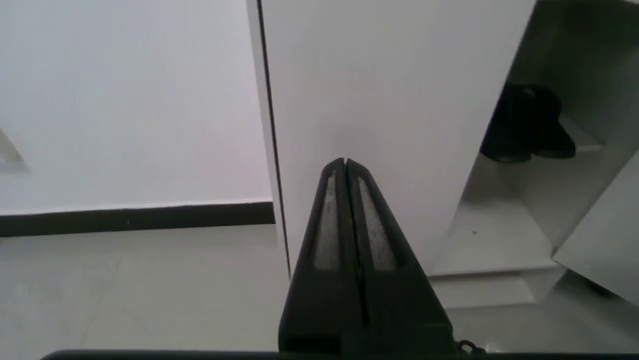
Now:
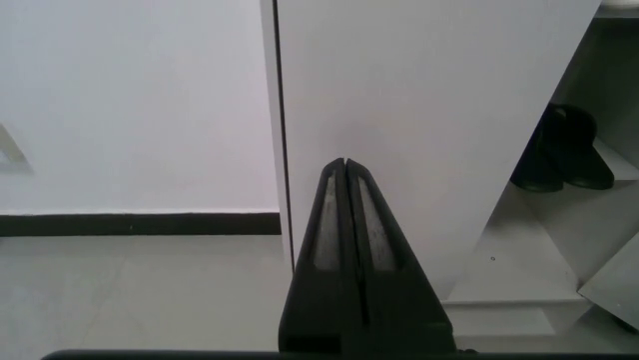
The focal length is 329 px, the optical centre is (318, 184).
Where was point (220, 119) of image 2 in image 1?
[211, 112]
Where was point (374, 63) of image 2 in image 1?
[350, 46]
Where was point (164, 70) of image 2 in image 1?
[155, 66]
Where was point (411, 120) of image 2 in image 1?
[387, 97]
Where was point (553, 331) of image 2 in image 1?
[532, 298]
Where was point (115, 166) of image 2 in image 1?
[110, 162]
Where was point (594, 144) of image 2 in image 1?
[560, 120]
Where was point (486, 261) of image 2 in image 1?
[468, 235]
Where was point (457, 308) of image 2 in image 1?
[444, 282]
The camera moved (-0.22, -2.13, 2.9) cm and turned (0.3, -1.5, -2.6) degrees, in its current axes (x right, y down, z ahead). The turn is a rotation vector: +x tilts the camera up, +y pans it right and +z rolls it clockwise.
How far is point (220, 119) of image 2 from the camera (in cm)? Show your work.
Same point in image 1: (211, 112)
Lens distortion: small
With the camera's turn undone = (211, 112) rotated by (-0.3, 1.5, 2.6) degrees = (224, 110)
Disparity in y = 110 - 119 = -9 px, too small to triangulate
Depth ≈ 53.2 cm
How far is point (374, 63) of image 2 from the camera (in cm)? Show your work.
Same point in image 1: (350, 46)
Lens distortion: small
With the camera's turn undone = (350, 46) rotated by (-0.3, 1.5, 2.6) degrees = (365, 49)
Disparity in y = 49 - 63 = -14 px
Pixels from centre = 49 - 184 = -135 px
Depth = (focal length * move down - pixels from centre * move ahead) / disparity = (329 * (-2.13) - (-135) * 2.9) / (-14) = (-700.77 - (-391.5)) / (-14) = -309.27 / (-14) = 22.1 cm
